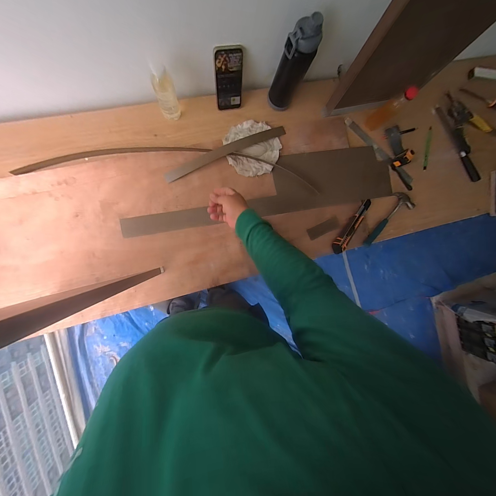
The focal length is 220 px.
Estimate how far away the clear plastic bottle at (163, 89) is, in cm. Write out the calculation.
Edges: (151, 65), (169, 119)
True size parallel to the image plane ≈ 15.8 cm
Size in pixels = √((169 - 151)² + (119 - 65)²) = 57 px
Depth = focal length · true size / size in pixels = 220 · 15.8 / 57 = 61.0 cm
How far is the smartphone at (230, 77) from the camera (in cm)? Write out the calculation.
Edges: (228, 45), (228, 109)
True size parallel to the image plane ≈ 18.8 cm
Size in pixels = 109 - 45 = 64 px
Depth = focal length · true size / size in pixels = 220 · 18.8 / 64 = 64.6 cm
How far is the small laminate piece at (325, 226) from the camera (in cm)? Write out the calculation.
Edges: (308, 236), (338, 220)
True size parallel to the image plane ≈ 11.8 cm
Size in pixels = √((338 - 308)² + (236 - 220)²) = 34 px
Depth = focal length · true size / size in pixels = 220 · 11.8 / 34 = 76.4 cm
